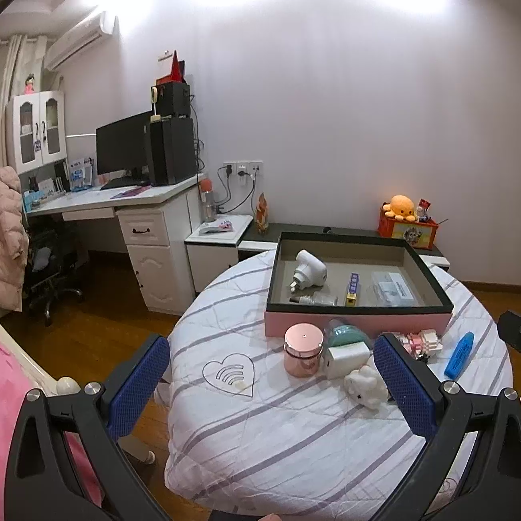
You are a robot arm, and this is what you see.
Question: Can I get the width of the rose-gold jar at (303, 339)? I need it in cm.
Answer: 4.1 cm

Question: How far would I have to move to get from the striped bedspread at (263, 440) to the rose-gold jar at (303, 339) in a straight line? I need it in cm.
Answer: 12.2 cm

